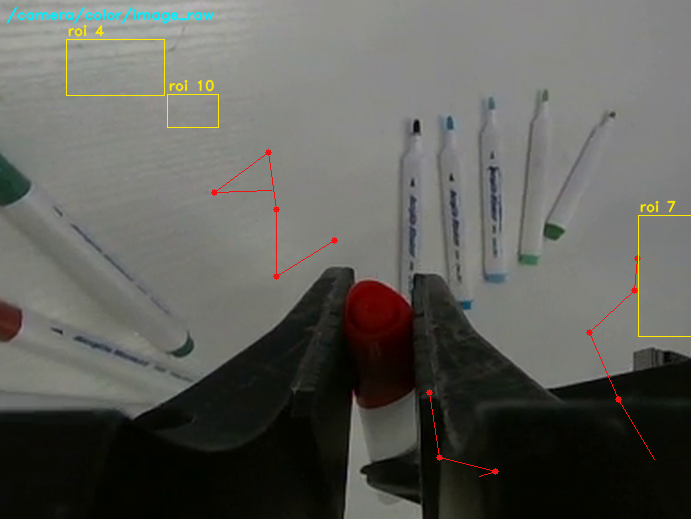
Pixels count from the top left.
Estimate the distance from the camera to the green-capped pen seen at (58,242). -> roughly 10.5 inches
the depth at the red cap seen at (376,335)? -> roughly 4.8 inches
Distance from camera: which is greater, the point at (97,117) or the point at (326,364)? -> the point at (97,117)
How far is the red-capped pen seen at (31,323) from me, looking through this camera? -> roughly 10.4 inches
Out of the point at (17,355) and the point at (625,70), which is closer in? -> the point at (17,355)
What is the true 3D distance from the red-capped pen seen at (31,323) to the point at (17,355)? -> roughly 0.5 inches
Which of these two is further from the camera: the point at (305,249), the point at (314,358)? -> the point at (305,249)
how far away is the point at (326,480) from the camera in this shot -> roughly 3.9 inches
